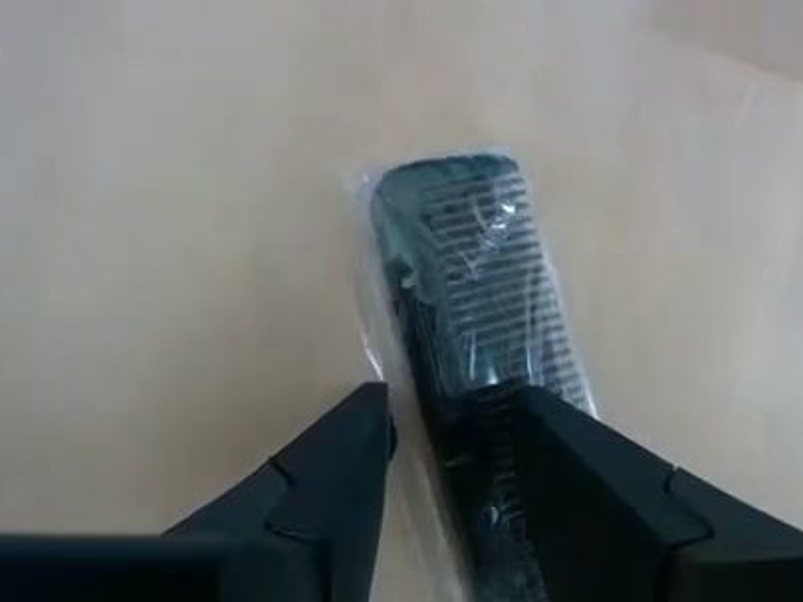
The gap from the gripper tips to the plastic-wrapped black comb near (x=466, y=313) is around 1.8 centimeters.
